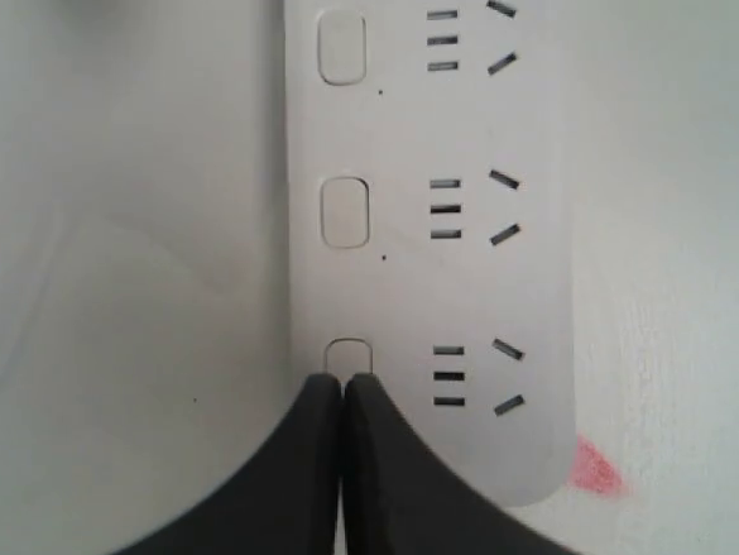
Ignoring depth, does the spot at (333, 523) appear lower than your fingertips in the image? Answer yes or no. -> Yes.
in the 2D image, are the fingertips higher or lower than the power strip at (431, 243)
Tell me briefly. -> The fingertips are lower in the 2D image.
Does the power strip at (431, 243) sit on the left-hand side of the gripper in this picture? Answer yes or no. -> no
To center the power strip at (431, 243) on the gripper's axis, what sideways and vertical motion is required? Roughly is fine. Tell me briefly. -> Move 2 cm right and 3 cm up.
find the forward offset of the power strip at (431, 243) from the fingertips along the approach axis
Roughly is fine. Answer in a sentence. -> Along the tool axis, the power strip at (431, 243) sits beyond the tool tip by 5 cm.
